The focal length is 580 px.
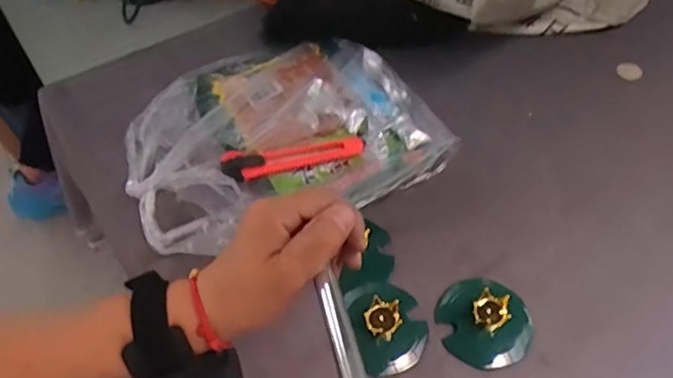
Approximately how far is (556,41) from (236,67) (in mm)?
377

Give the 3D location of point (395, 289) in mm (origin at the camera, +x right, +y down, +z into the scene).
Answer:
(50, 84, 480)

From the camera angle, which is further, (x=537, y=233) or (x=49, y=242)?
(x=49, y=242)

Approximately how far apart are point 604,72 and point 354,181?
36.7cm

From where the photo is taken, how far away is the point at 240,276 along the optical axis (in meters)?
0.319

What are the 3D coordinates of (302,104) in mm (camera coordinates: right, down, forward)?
(-32, -80, 548)

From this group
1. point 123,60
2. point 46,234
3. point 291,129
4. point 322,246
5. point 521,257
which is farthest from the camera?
point 46,234

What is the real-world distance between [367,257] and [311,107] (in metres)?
0.156

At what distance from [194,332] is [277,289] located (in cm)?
5.5

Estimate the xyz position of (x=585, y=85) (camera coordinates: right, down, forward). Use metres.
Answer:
(0.296, -0.123, 0.684)

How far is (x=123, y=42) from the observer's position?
68.0 cm

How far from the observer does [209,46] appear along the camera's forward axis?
70.5cm

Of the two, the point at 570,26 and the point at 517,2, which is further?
the point at 570,26

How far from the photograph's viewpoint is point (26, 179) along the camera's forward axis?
1314mm

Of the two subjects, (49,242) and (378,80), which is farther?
(49,242)

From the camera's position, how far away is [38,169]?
4.176ft

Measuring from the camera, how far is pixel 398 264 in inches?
19.34

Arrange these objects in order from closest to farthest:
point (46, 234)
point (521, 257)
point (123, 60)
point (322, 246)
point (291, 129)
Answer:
point (322, 246) < point (521, 257) < point (291, 129) < point (123, 60) < point (46, 234)

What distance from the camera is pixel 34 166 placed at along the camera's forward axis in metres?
1.270

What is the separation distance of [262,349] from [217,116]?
22.9cm

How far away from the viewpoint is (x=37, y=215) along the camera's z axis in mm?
1325

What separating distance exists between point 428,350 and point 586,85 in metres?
0.412

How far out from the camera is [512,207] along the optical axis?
51.2 centimetres
